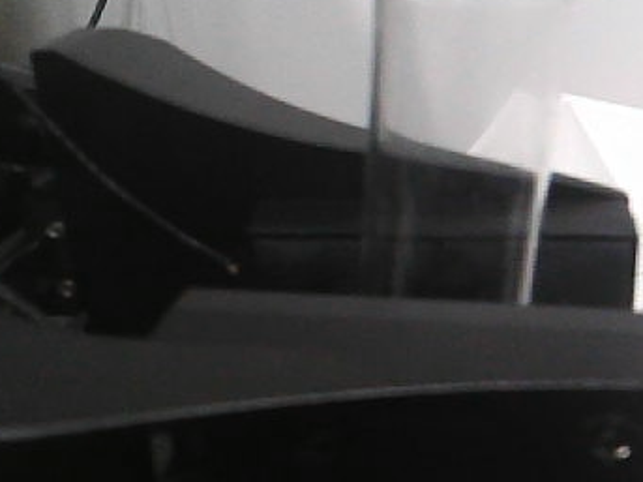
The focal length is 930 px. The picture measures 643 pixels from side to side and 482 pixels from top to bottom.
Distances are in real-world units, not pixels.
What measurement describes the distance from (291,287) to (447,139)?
0.026 meters

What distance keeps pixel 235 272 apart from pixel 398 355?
5.0cm

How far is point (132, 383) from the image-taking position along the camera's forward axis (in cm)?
7.2

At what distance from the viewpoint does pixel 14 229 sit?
167mm

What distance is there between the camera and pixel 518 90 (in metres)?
0.098

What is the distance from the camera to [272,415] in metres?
0.068

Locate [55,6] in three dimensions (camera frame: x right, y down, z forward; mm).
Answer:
(-279, -249, 1018)

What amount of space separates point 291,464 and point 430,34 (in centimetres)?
4.9

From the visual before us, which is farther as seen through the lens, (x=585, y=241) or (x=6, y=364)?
(x=585, y=241)

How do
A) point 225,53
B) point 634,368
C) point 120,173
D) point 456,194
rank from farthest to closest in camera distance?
point 225,53 → point 120,173 → point 456,194 → point 634,368

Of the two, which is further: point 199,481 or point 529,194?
point 529,194

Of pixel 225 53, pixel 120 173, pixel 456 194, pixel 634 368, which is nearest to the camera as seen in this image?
pixel 634 368

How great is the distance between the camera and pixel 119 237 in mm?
124

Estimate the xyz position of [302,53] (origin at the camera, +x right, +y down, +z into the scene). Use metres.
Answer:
(-0.016, -0.167, 0.826)

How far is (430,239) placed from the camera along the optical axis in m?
0.097

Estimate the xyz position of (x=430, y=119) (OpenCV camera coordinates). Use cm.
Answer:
(1.2, -1.3, 9.8)

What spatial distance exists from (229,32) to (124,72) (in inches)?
30.71

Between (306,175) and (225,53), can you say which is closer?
(306,175)

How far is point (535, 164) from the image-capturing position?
96 millimetres

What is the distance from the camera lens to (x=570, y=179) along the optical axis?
0.410 ft

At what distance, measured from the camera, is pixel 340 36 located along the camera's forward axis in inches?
31.22

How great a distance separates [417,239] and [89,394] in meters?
0.040
